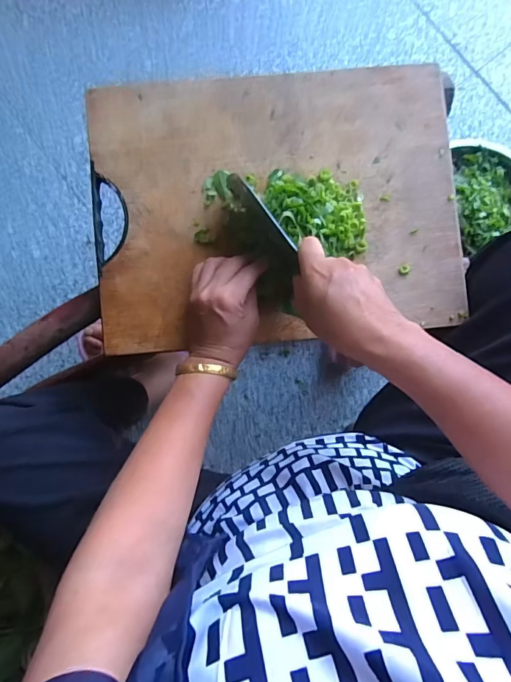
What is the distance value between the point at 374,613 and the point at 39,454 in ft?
1.30

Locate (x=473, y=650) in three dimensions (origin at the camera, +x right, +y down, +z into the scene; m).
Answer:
(0.085, 0.120, 0.167)

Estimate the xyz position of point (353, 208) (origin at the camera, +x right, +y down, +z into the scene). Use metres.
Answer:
(0.106, -0.144, 0.468)

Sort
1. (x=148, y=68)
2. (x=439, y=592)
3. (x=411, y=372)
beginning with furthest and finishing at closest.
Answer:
1. (x=148, y=68)
2. (x=411, y=372)
3. (x=439, y=592)

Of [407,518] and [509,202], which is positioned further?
[509,202]

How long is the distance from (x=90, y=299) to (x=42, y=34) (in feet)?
2.61

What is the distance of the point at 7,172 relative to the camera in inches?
35.66

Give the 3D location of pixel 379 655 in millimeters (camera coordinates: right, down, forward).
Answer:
(47, 118, 162)

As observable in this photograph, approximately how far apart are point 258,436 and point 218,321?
496mm

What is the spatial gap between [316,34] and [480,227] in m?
0.54

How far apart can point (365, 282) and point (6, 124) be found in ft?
3.06

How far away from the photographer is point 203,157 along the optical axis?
479mm

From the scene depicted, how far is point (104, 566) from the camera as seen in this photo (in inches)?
11.22

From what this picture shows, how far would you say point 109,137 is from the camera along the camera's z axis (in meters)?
0.47

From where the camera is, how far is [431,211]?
18.70 inches

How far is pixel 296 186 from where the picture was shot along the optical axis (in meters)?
0.46

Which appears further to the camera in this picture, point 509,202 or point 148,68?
point 148,68

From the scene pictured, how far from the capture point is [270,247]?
17.69 inches

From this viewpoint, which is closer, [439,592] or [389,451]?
[439,592]

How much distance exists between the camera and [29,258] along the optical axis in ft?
2.93

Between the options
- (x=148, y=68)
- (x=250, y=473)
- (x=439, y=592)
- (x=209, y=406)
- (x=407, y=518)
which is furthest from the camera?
(x=148, y=68)

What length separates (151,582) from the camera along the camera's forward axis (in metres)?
0.30
